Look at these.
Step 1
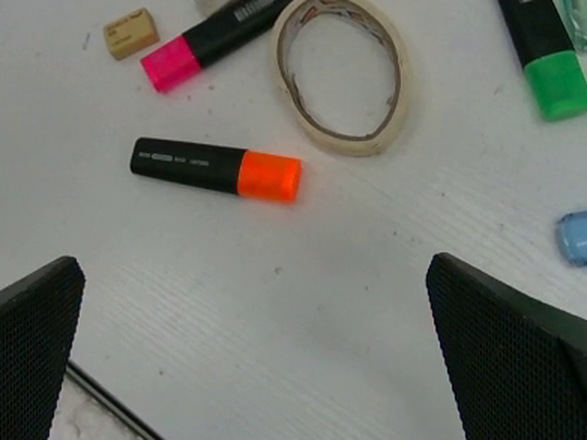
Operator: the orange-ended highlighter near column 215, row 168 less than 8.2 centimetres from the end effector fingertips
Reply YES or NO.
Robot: NO
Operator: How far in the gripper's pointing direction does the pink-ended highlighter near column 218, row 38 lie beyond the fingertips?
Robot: 22.2 centimetres
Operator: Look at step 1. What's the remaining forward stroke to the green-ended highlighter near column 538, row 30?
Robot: 18.5 centimetres
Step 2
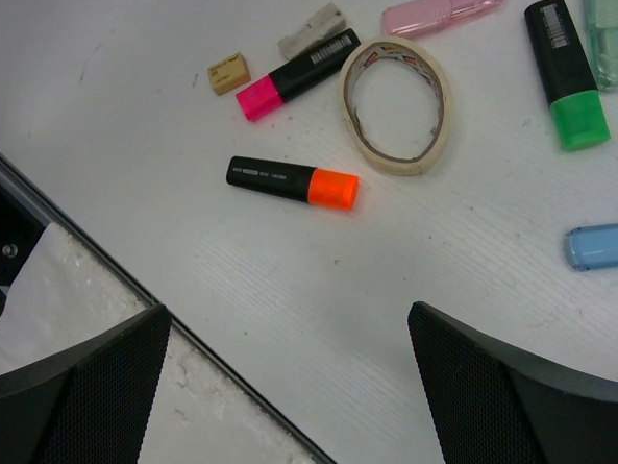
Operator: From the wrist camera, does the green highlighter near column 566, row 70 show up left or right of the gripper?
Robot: Right
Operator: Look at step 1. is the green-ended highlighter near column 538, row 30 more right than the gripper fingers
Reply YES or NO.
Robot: YES
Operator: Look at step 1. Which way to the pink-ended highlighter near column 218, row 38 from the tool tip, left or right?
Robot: Left
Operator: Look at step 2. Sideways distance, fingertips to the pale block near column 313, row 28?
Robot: 1.7 centimetres to the right
